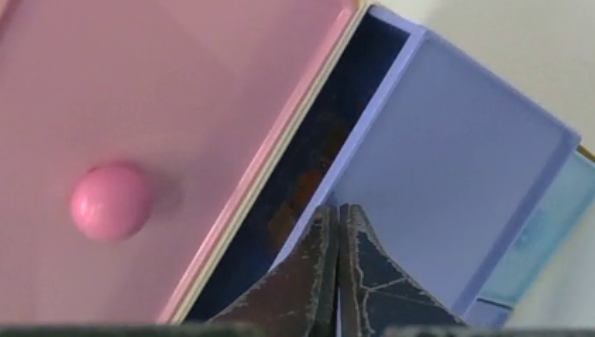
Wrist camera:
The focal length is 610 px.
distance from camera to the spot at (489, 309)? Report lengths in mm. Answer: 266 mm
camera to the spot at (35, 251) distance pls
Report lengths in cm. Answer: 15.0 cm
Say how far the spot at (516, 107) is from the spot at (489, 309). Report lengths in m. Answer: 0.125 m
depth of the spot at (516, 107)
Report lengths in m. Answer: 0.171 m
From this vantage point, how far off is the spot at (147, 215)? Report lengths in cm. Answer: 15.2 cm
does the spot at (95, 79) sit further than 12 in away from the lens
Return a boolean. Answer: false
